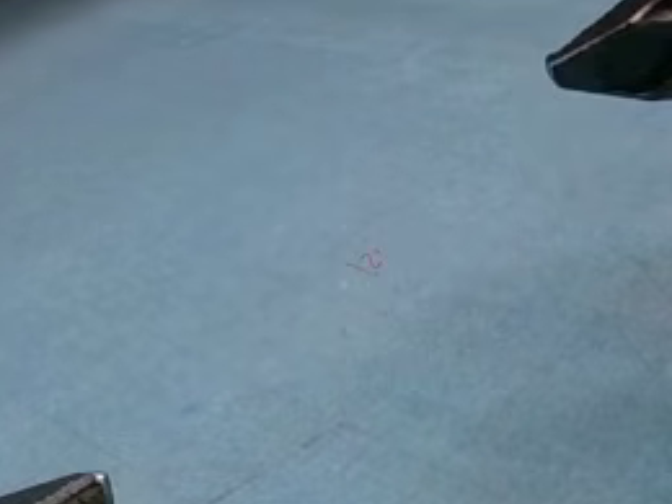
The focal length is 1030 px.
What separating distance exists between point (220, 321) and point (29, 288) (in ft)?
0.24

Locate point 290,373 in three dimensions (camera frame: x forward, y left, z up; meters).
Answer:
(0.269, 0.012, -0.033)

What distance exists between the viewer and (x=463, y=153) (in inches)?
14.05

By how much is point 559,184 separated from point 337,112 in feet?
0.35

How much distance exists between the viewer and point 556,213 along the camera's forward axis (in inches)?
12.39

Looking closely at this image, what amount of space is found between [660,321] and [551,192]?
0.07 metres

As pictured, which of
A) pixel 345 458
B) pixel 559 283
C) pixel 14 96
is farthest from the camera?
pixel 14 96

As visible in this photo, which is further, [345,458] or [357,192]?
[357,192]

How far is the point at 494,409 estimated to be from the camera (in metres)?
0.25

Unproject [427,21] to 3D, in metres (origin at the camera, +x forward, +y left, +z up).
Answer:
(0.465, -0.041, 0.101)

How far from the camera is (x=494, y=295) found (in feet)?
0.93

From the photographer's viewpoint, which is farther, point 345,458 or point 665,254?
point 665,254

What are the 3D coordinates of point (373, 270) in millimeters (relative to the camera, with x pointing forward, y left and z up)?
(304, -11, -6)

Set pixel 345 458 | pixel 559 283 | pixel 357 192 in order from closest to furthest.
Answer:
pixel 345 458
pixel 559 283
pixel 357 192

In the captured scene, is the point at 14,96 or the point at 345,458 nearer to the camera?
the point at 345,458

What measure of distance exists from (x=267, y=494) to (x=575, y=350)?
8.7 centimetres

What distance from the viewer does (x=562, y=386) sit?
24.9 cm

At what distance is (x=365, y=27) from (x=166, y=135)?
0.12m

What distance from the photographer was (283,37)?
0.48 meters

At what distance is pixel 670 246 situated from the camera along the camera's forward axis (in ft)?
0.95

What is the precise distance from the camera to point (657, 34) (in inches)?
6.55

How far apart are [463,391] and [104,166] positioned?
0.649ft

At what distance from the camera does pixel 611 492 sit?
0.22m
